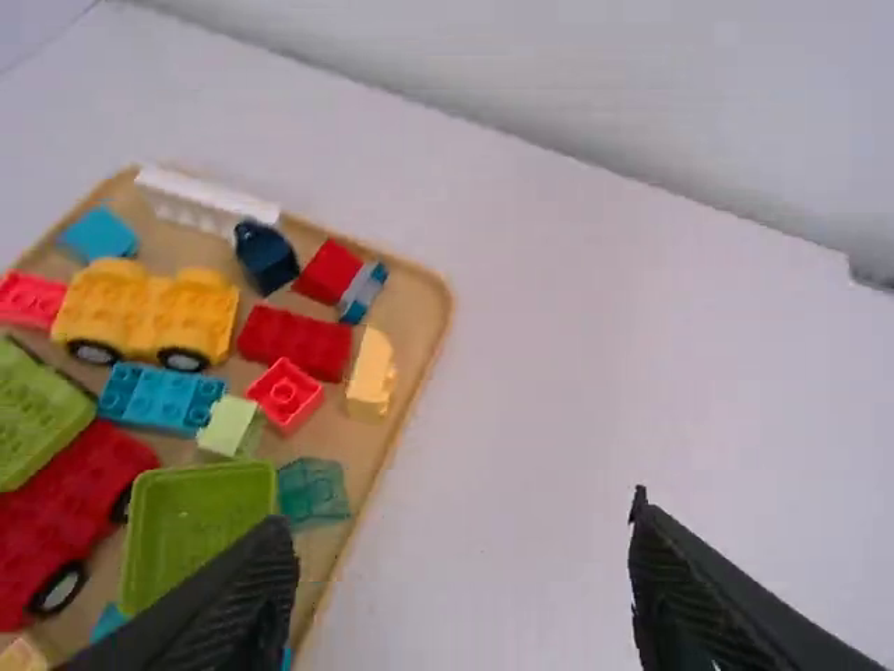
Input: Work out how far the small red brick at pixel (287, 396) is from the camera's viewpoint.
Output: ~319 mm
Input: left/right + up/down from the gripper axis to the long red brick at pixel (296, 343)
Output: 98 mm left and 73 mm down
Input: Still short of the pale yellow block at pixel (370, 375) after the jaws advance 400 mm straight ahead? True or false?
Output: False
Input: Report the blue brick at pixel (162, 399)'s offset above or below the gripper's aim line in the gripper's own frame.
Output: 89 mm down
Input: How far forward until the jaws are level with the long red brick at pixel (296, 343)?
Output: ~225 mm
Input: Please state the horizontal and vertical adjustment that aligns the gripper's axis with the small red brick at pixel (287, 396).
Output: 101 mm left and 97 mm down
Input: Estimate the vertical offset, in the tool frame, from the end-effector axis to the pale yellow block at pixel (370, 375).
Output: 84 mm down
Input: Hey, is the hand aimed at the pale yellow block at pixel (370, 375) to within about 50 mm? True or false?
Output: False
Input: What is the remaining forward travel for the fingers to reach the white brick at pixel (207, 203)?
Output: ~288 mm
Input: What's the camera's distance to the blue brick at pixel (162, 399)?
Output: ~301 mm
